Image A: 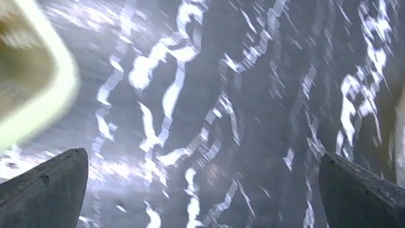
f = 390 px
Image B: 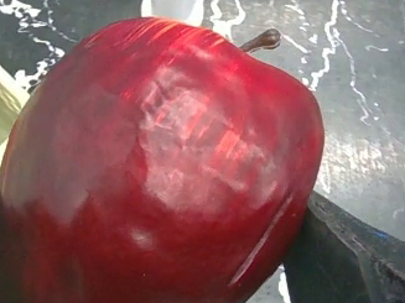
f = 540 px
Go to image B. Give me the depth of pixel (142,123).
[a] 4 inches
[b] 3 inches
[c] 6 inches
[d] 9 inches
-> [a] 4 inches
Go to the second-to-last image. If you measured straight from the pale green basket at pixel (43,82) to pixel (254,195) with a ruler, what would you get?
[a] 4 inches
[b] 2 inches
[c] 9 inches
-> [c] 9 inches
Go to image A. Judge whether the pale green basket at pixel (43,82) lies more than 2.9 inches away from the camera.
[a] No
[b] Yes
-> [b] Yes
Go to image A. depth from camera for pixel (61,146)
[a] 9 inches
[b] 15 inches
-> [a] 9 inches
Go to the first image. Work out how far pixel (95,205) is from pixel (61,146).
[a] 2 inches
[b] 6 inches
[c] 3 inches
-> [a] 2 inches
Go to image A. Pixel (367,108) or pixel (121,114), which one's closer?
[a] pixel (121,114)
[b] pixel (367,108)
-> [a] pixel (121,114)
